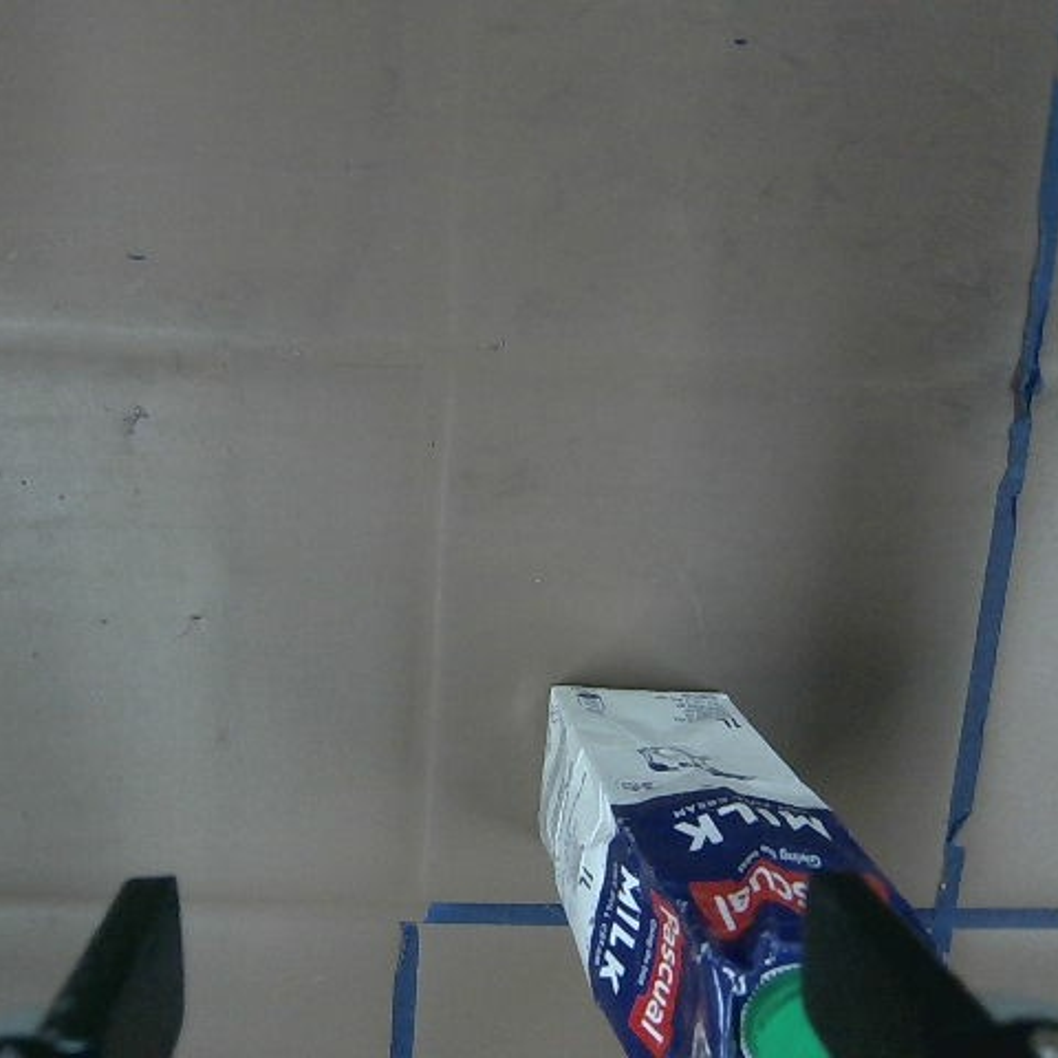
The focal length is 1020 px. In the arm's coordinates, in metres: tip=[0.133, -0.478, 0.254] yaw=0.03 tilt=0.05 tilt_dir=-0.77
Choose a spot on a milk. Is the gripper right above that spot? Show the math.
Milk: at (693, 882)
Where the gripper would land: (422, 594)
Error right in the picture ≈ 0.066 m
Error up in the picture ≈ -0.052 m
Picture right, in the arm's axes = (cos(yaw), sin(yaw)) = (cos(0.03), sin(0.03)) = (1.000, 0.030)
Picture up, in the arm's axes = (-sin(yaw), cos(yaw)) = (-0.030, 1.000)
Move = error right × picture right + error up × picture up = 0.066 × (1.000, 0.030) + (-0.052) × (-0.030, 1.000) = (0.068, -0.050) m
Target = tip + move = (0.133, -0.478) + (0.068, -0.050) = (0.201, -0.528) m
Distance to move = √(0.068² + (-0.050)²) = 0.084 m
Lined up (within 0.02 m)? 0.084 ≥ 0.02, so no
